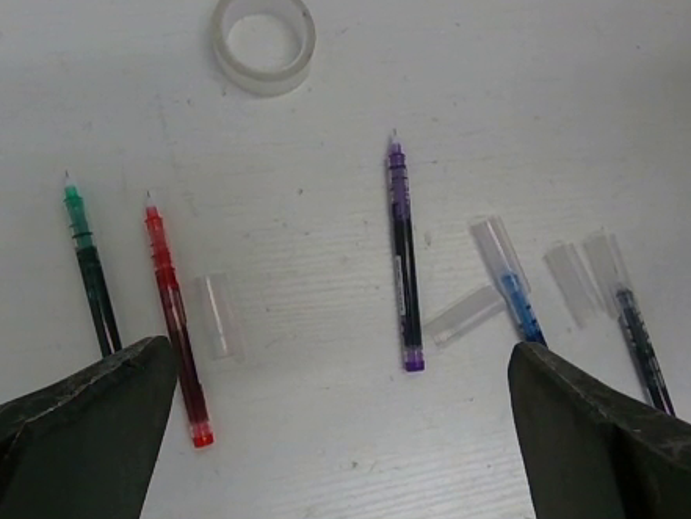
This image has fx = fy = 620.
How far should you strafe to line up with the red pen at (173,306)? Use cm. Roughly is fine. Don't use digits. left eight centimetres
Compared with the jaws, is the green pen at (88,262) on the left or the right? left
Approach-axis distance from fingertips to the blue pen at (489,232), please. Use cm. Roughly is fine. Don't use digits. fourteen centimetres
left/right distance from the fingertips to the blue pen at (489,232)
Use cm. Roughly is fine. Don't use digits. right seven centimetres
How close are the fingertips to the purple pen at (412,358), distance-wise? Use cm. Roughly is fine. Don't use digits. sixteen centimetres
how far in front of the tool tip is the red pen at (173,306), along the approach
Use cm. Roughly is fine. Don't use digits. nine centimetres
